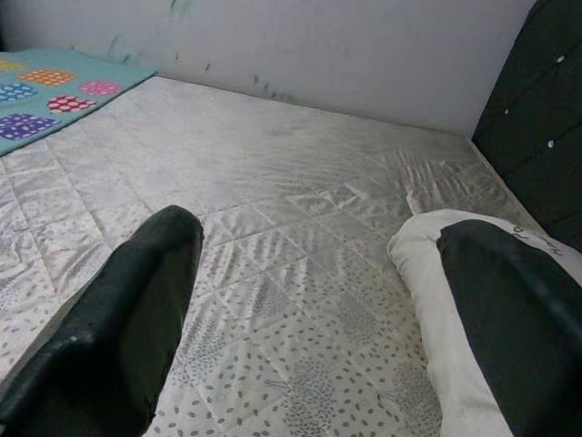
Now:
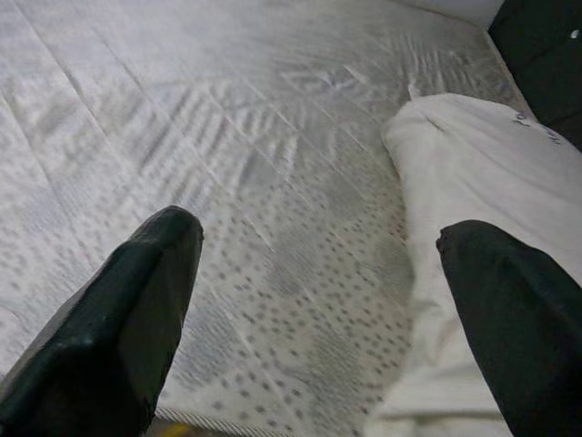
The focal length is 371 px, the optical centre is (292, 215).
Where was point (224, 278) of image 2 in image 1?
[241, 424]
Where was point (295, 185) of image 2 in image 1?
[307, 311]
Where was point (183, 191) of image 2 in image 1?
[198, 327]
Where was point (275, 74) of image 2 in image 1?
[281, 198]
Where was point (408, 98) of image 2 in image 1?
[408, 211]
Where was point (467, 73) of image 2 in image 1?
[460, 180]
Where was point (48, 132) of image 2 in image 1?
[73, 276]
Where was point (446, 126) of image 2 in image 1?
hidden
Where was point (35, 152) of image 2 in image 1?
[60, 297]
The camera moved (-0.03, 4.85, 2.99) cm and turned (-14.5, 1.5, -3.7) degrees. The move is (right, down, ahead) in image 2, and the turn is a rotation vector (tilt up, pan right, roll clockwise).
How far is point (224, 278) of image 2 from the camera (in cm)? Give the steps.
In image 1: (241, 424)
Lens distortion: small
With the camera's turn undone = (241, 424) rotated by (14.5, -1.5, 3.7) degrees = (227, 311)
Shift in y = 311 − 278 = 33 px
Pixels from centre = 311 − 215 = 96 px
Depth = (focal length × move down − pixels from centre × move ahead) / shift = (371 × 4.85 − 96 × 2.99) / 33 = (1799.35 − 287.04) / 33 = 1512.31 / 33 = 45.8 cm
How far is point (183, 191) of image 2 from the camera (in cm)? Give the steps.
In image 1: (198, 327)
Lens distortion: small
With the camera's turn undone = (198, 327) rotated by (14.5, -1.5, 3.7) degrees = (188, 224)
Shift in y = 224 − 191 = 33 px
Pixels from centre = 224 − 215 = 9 px
Depth = (focal length × move down − pixels from centre × move ahead) / shift = (371 × 4.85 − 9 × 2.99) / 33 = (1799.35 − 26.91) / 33 = 1772.44 / 33 = 53.7 cm
